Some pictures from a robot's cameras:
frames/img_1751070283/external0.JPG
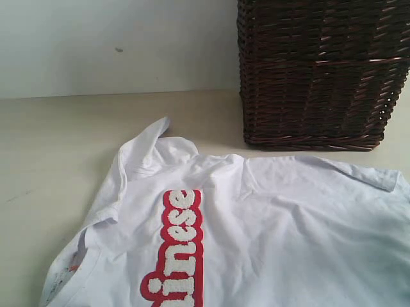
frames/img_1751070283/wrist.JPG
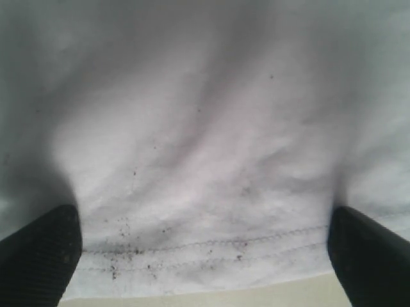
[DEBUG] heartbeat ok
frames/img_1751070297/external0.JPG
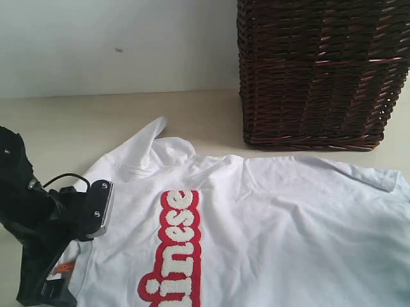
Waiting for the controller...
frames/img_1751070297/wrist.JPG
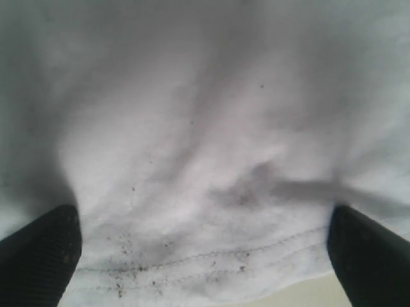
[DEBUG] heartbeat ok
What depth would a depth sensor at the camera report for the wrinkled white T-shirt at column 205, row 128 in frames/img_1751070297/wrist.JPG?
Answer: 11.5 cm
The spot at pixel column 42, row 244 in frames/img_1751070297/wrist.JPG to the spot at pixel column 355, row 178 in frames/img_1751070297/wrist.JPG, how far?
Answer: 10.7 cm
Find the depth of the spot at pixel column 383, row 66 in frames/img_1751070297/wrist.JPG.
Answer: 11.3 cm
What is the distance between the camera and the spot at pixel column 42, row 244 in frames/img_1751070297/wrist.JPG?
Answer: 9.4 cm
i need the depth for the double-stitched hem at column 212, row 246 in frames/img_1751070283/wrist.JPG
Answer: 12.1 cm
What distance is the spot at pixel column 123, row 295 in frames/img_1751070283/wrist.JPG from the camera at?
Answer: 12.3 cm
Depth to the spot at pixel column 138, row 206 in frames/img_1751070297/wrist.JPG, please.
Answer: 11.8 cm
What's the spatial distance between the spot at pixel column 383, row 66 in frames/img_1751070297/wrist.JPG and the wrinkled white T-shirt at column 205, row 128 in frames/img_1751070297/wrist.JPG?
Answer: 6.7 cm
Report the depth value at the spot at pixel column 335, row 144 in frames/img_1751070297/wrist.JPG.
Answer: 11.6 cm
